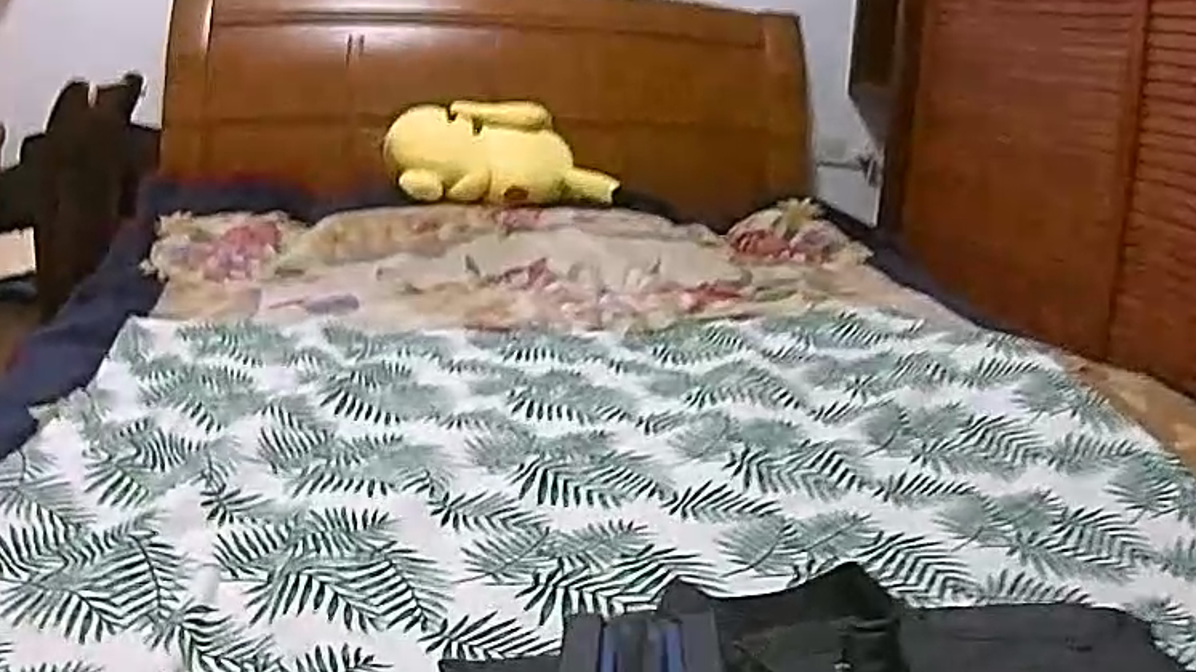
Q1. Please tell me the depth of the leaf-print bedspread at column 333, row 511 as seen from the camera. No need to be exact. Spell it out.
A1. seventy-six centimetres

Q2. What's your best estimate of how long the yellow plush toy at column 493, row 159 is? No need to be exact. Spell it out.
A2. forty centimetres

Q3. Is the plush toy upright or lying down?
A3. lying down

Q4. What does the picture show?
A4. A bed with a wooden headboard is covered with leaf-print and floral fabrics, with a yellow plush toy near the headboard and a dark item at the near edge.

